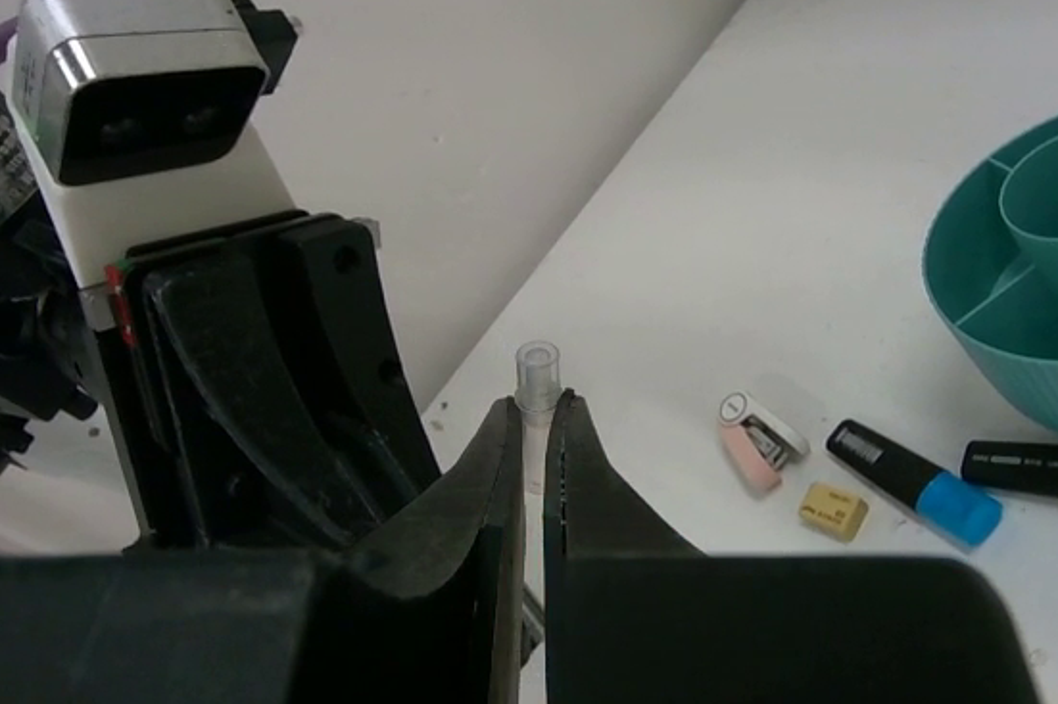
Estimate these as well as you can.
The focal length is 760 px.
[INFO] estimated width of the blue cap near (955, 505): 24mm
